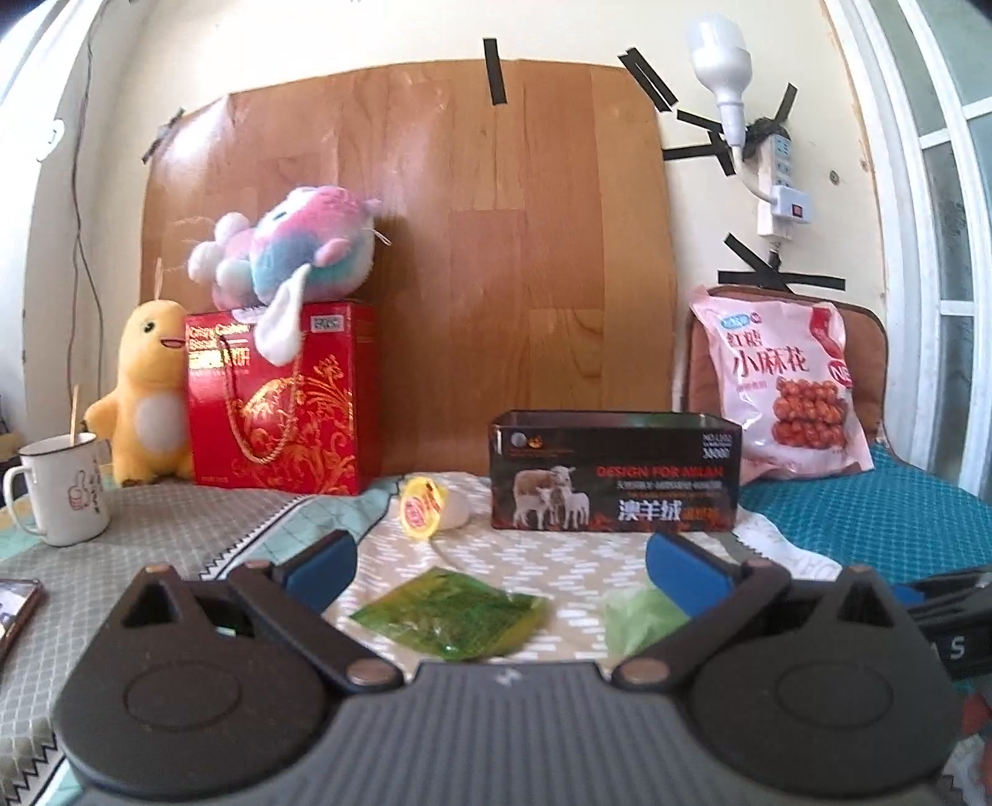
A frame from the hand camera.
(1) From the camera, how far is the small yellow-lidded cup at [428, 509]?
Solution: Approx. 336 mm
(2) Width of the small yellow-lidded cup at [428, 509] greater than 20 mm? Reply YES or NO.
Solution: YES
(3) Distance of the dark green packet at [450, 614] relative to the small yellow-lidded cup at [428, 509]?
Solution: Approx. 123 mm
